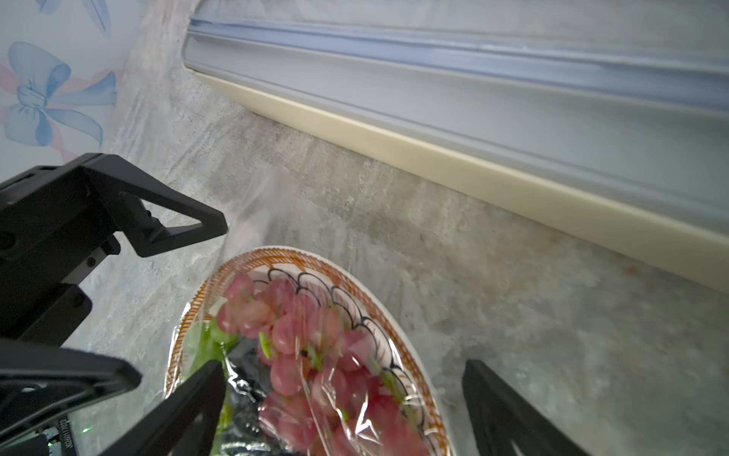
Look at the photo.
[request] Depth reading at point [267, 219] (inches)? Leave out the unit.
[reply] 8.4
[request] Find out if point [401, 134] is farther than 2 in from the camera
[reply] Yes.
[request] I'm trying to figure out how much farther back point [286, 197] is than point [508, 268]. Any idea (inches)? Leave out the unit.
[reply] 3.1
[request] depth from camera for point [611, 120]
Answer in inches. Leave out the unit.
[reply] 2.9
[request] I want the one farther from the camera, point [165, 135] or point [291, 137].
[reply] point [165, 135]
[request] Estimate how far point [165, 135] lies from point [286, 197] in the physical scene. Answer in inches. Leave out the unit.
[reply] 8.9
